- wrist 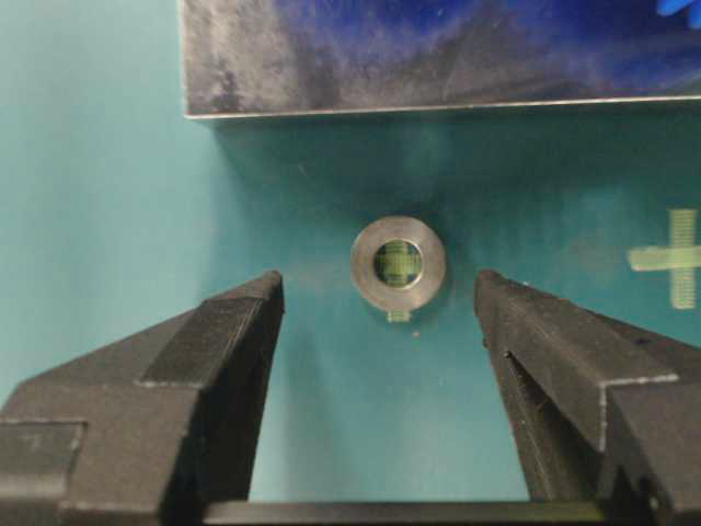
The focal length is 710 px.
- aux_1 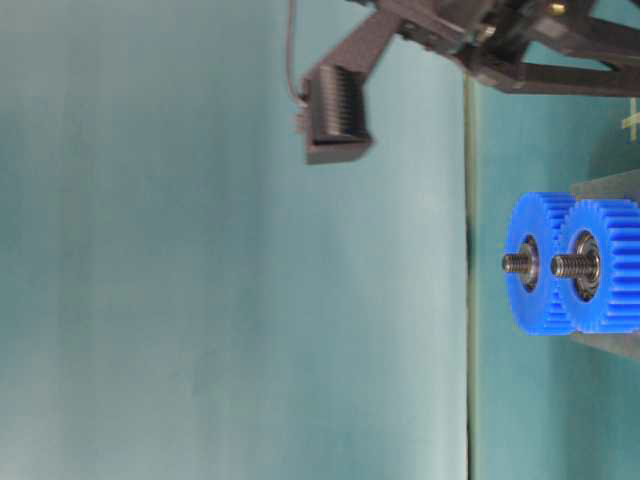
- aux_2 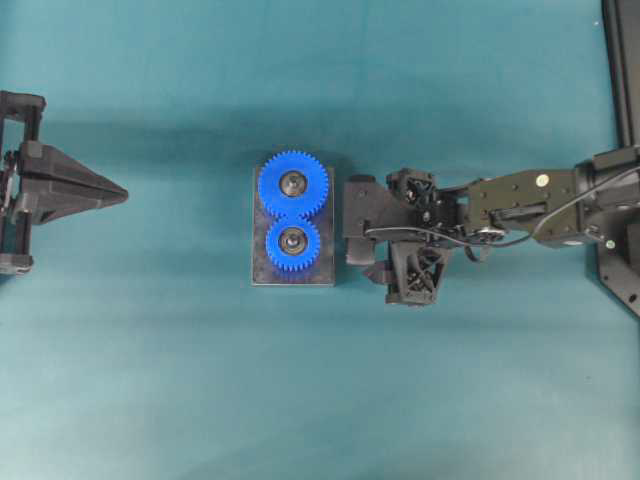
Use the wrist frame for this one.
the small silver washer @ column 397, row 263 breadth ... 23 millimeters
